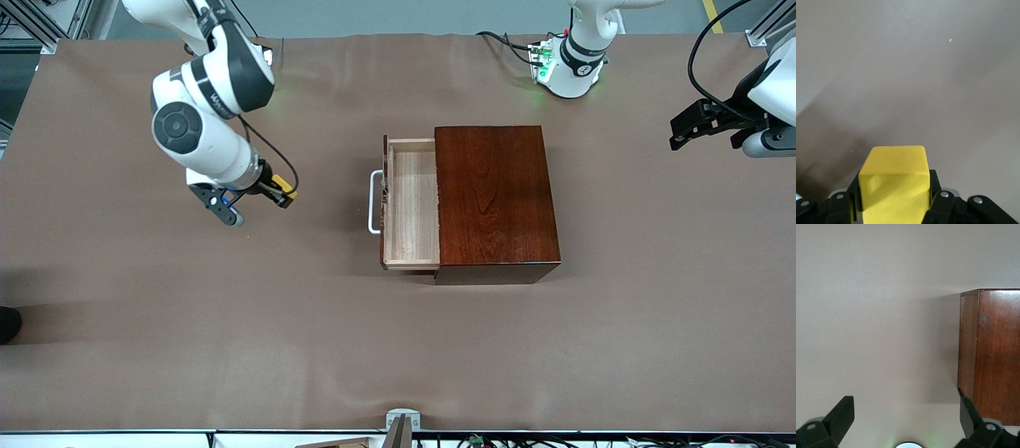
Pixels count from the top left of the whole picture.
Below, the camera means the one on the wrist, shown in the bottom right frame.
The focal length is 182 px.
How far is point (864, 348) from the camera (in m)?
0.653
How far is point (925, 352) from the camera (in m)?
0.647
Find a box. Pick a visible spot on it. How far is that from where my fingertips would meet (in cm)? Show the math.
Where the fingertips would meet: pixel (907, 406), depth ≈ 16.4 cm
Box: pixel (1015, 357), depth ≈ 42.3 cm
Ahead = object depth − fingertip depth = 42.3 − 16.4 = 25.9 cm
Right of the fingertips ≈ 23.8 cm
Down from the fingertips ≈ -1.7 cm
Straight-line distance = √(ahead² + right² + down²) = √(25.9² + 23.8² + (-1.7)²) = 35.2 cm
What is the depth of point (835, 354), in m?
0.662
